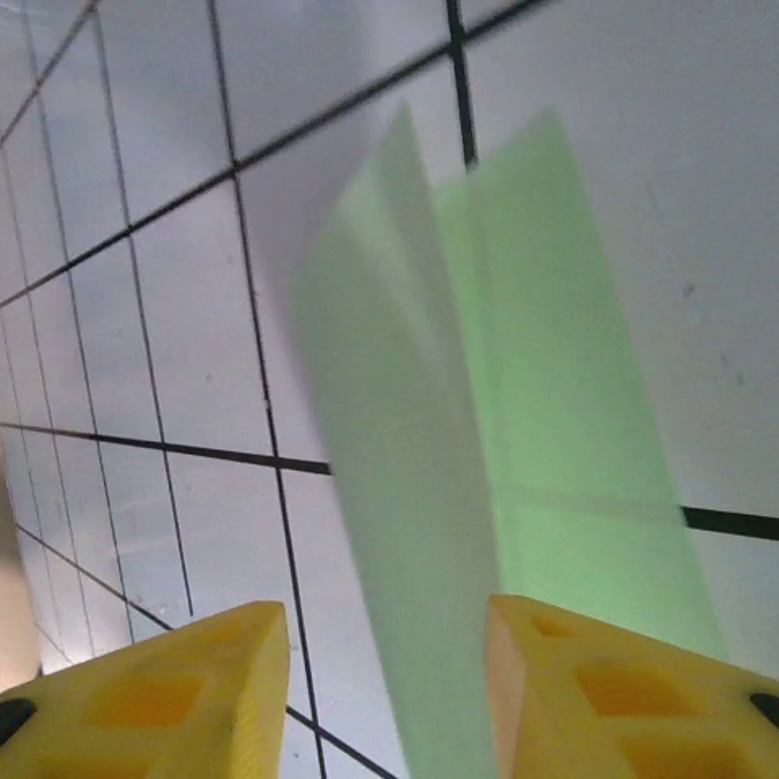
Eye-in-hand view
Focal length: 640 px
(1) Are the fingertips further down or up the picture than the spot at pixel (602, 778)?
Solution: up
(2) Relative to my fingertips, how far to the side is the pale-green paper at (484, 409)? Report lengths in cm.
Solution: right: 2.4 cm
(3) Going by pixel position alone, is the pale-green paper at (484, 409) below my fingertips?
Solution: no
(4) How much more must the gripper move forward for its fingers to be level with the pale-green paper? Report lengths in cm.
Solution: 6.4 cm
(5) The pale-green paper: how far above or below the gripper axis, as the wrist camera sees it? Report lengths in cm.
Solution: up: 0.3 cm
